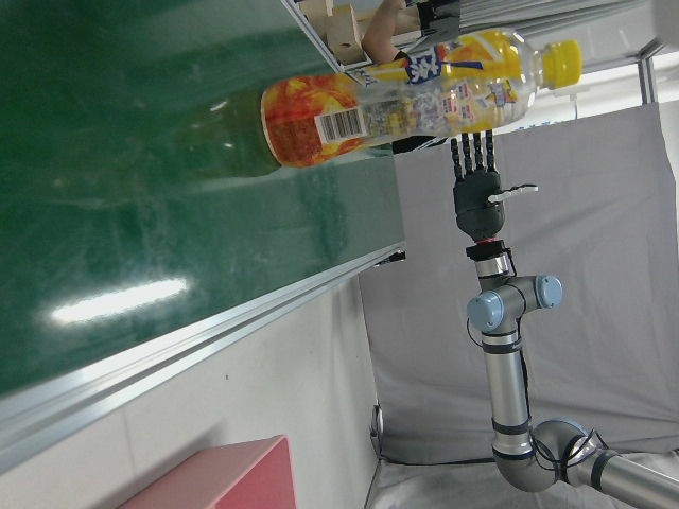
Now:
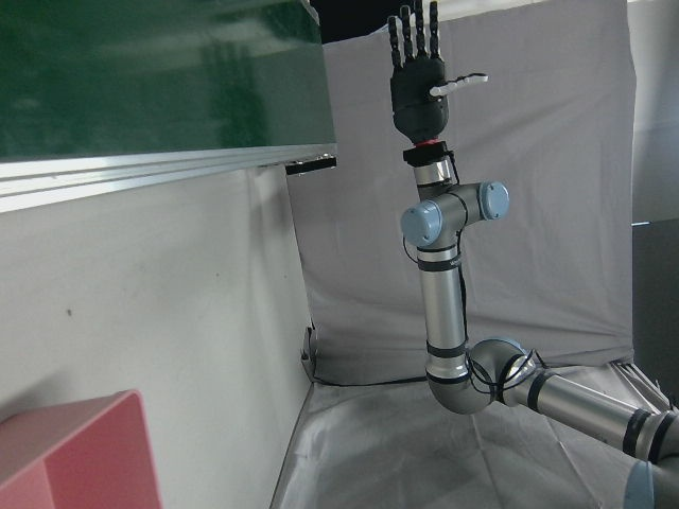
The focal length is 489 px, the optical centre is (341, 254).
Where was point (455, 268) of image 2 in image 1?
[517, 352]
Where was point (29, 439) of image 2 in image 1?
[225, 463]
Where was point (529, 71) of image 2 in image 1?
[575, 176]
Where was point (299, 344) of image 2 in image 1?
[368, 421]
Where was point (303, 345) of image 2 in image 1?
[372, 422]
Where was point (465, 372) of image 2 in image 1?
[529, 449]
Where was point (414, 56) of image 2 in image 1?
[473, 170]
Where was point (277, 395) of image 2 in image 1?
[352, 466]
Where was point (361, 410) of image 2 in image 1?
[427, 488]
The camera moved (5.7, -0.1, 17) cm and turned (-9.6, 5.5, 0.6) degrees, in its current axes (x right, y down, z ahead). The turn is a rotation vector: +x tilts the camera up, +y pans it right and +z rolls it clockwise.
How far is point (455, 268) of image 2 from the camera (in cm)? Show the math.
Same point in image 1: (517, 352)
Lens distortion: small
Corrected for the turn = (517, 352) rotated by (9.6, -5.5, -0.6) degrees = (463, 266)
Shift in x = 463 - 455 = 8 px, too small to triangulate
Depth ~ 92.9 cm
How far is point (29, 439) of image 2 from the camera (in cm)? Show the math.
Same point in image 1: (225, 463)
Lens distortion: small
Corrected for the turn = (225, 463) rotated by (9.6, -5.5, -0.6) degrees = (184, 377)
Shift in x = 184 - 29 = 155 px
Pixels from centre = 184 - 341 = -157 px
Depth = (focal length * move right - pixels from centre * move ahead) / shift = (489 * 5.7 - (-157) * 17) / 155 = (2787.3 - (-2669)) / 155 = 5456.3 / 155 = 35.2 cm
